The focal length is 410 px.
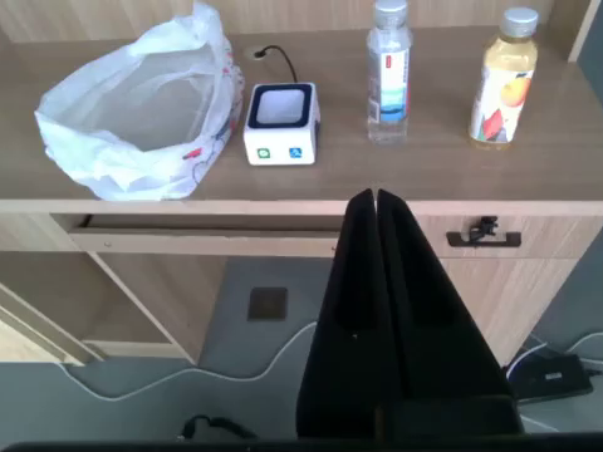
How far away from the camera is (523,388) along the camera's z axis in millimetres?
1028

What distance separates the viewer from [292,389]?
3.219 ft

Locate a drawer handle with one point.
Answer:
(481, 232)

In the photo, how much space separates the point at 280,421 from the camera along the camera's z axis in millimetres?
950

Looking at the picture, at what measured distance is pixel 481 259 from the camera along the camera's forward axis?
61.3 centimetres

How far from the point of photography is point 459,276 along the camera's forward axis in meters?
0.645

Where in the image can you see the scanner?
(280, 123)
